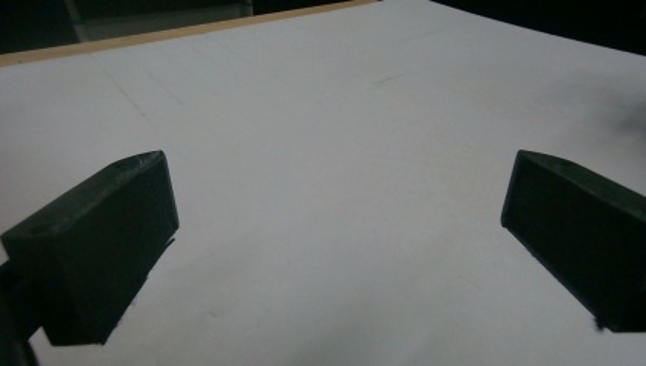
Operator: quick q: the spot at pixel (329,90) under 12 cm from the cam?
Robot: No.
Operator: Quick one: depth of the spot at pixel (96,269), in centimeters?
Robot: 5.8 cm.
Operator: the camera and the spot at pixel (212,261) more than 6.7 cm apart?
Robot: Yes.
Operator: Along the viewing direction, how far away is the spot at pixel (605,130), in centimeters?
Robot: 26.8 cm.
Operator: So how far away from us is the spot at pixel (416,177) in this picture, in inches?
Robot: 8.2 in.
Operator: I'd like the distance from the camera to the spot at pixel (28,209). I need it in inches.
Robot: 6.6 in.
